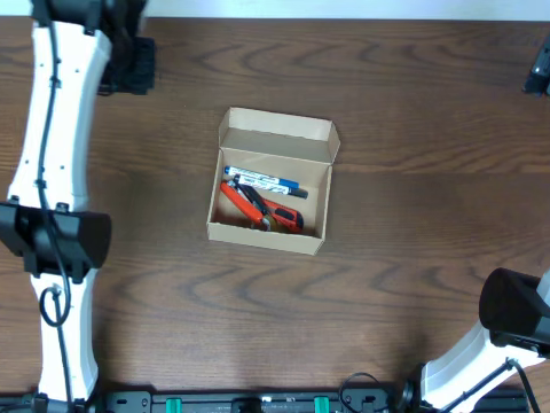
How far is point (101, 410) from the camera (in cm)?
72.3
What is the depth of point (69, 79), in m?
0.500
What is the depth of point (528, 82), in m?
0.580
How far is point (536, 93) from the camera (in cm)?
57.8
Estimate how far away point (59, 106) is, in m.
0.499
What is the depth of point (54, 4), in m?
0.498
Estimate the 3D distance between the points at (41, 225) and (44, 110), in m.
0.130
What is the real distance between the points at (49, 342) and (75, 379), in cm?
6.2
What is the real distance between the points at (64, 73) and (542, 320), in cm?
47.3
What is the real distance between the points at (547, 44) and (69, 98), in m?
0.505
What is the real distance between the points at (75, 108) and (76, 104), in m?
0.004
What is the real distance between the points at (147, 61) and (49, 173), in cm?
24.7
